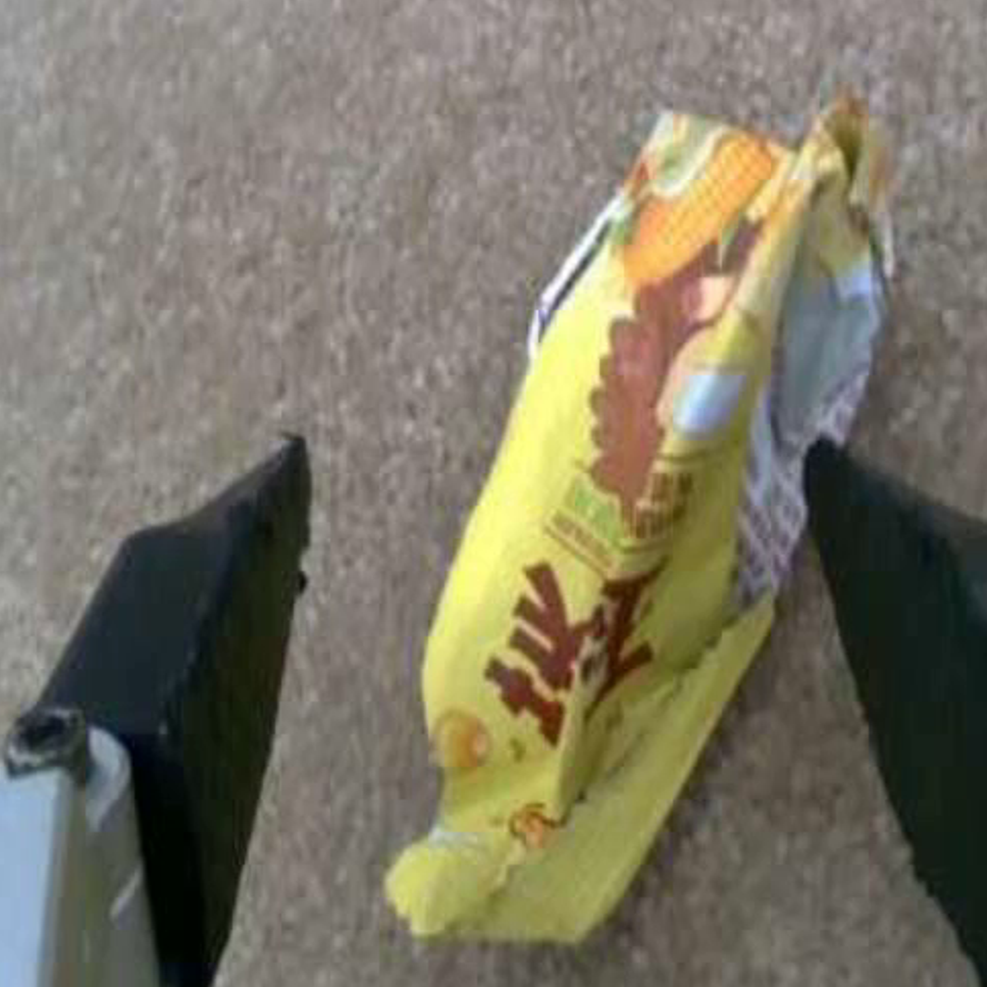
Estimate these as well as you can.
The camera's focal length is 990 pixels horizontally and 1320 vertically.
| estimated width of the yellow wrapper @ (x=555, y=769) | 5cm |
